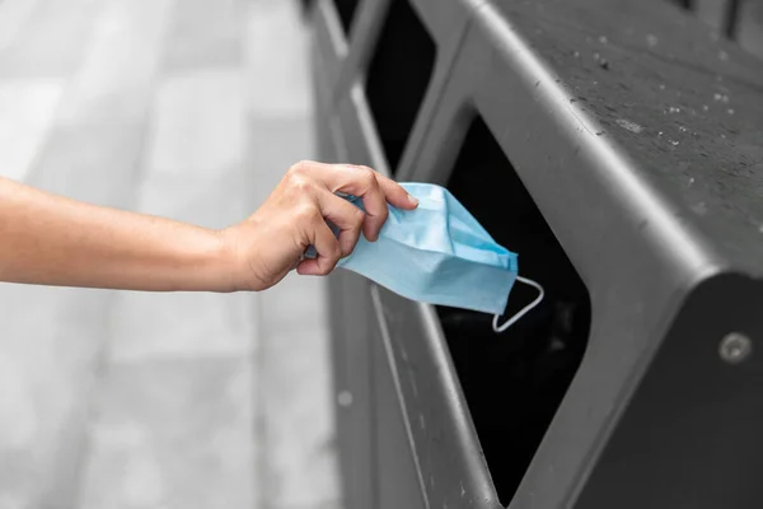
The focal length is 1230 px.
Query: What is the longest dimension of the used face mask at pixel (x=438, y=257)?
Result: 17.2 centimetres
Query: how far is it the white elastic ear loop at pixel (x=524, y=309) to the used face mask at pixel (x=438, y=257)
Result: 7.8 centimetres
Query: Depth reading at the white elastic ear loop at pixel (x=524, y=309)?
Result: 94.8 centimetres
